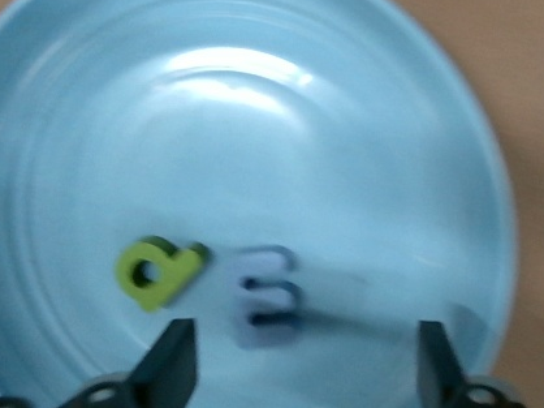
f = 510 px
Operator: How far do the arm's fingertips sit from the blue plate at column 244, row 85?
(A) 9.6 cm (B) 1.2 cm (C) 4.7 cm (D) 2.3 cm
Robot: A
Operator: From the wrist camera, does the yellow-green letter at column 158, row 271 show up left or right of the gripper?
(A) left (B) right
Robot: A
Operator: sideways offset the blurred pale blue letter at column 267, row 300 vs gripper
Robot: 1.5 cm to the left
